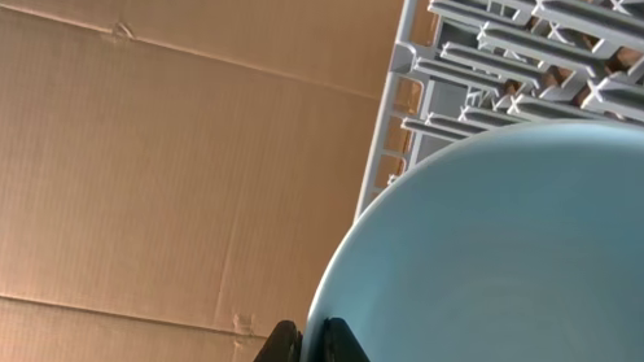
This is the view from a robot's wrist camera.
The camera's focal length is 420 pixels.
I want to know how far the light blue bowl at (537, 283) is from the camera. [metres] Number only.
0.118
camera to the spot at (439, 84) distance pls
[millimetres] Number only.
432
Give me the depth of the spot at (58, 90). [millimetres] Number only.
537
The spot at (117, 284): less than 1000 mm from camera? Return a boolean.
True
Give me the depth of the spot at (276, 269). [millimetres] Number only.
610
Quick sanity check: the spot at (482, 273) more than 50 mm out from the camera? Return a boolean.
True
